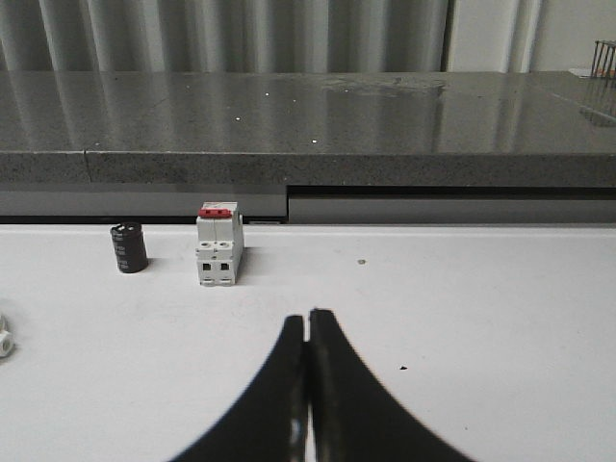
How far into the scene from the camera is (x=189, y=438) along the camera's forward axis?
313 mm

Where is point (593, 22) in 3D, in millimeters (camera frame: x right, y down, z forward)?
(634, -433, 1048)

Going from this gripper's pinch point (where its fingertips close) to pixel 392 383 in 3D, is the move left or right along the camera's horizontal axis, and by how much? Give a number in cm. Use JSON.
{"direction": "right", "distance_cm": 6.2}

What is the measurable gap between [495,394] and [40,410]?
32.3 centimetres

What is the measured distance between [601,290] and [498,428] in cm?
22.9

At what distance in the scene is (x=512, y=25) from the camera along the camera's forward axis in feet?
3.38

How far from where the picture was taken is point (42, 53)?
43.08 inches

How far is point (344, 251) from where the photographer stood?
0.53 meters

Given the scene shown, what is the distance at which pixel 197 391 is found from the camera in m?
0.35

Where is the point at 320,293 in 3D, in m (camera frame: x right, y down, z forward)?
(0.016, 0.071, 0.462)

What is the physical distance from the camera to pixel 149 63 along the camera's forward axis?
1.09 m

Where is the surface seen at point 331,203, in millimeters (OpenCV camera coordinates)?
(33, -20, 585)

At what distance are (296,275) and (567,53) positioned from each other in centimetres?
94.1

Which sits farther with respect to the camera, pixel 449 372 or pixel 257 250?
pixel 257 250

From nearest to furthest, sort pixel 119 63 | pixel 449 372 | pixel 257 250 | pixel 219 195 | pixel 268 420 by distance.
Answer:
pixel 268 420 < pixel 449 372 < pixel 257 250 < pixel 219 195 < pixel 119 63

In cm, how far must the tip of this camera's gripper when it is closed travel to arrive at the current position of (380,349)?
28.8

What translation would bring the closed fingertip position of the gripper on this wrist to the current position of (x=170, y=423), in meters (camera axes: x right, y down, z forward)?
(-0.094, 0.106, 0.207)

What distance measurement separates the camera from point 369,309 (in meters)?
0.44

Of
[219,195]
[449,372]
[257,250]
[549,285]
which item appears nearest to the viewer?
[449,372]

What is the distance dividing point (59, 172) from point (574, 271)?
577mm

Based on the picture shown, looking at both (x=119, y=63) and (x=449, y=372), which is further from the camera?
(x=119, y=63)

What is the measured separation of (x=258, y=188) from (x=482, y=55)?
2.435 ft

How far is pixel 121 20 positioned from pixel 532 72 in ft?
3.01

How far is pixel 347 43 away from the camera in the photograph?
1.08 m

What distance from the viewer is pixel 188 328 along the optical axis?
0.41 metres

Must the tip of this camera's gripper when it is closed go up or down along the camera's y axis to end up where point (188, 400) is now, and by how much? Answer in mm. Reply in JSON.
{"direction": "down", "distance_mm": 98}

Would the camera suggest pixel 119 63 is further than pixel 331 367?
Yes
